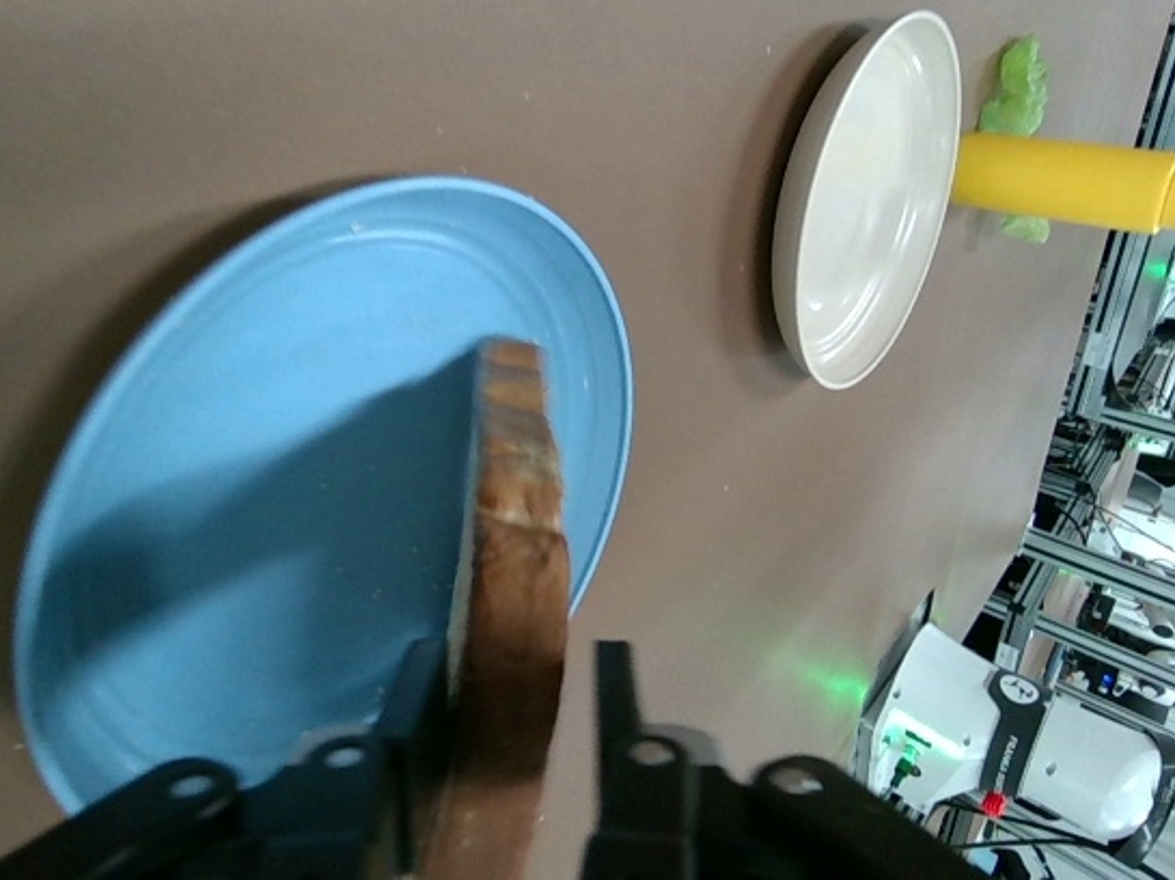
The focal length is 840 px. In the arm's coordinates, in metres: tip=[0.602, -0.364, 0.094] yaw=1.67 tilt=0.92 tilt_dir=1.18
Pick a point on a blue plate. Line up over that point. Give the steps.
Blue plate: at (244, 551)
Where the gripper would land: (269, 510)
Gap right in the image ≈ -0.009 m
Gap up in the image ≈ -0.007 m
Image right, in the arm's axes = (cos(yaw), sin(yaw)) = (cos(1.67), sin(1.67)) = (-0.099, 0.995)
Image up, in the arm's axes = (-sin(yaw), cos(yaw)) = (-0.995, -0.099)
Move = gap right × image right + gap up × image up = -0.009 × (-0.099, 0.995) + (-0.007) × (-0.995, -0.099) = (0.008, -0.008) m
Target = tip + move = (0.602, -0.364) + (0.008, -0.008) = (0.610, -0.372) m
Distance to move = √(0.008² + (-0.008)²) = 0.011 m
Lined up before the move (within 0.02 m)? 0.011 < 0.02, so yes
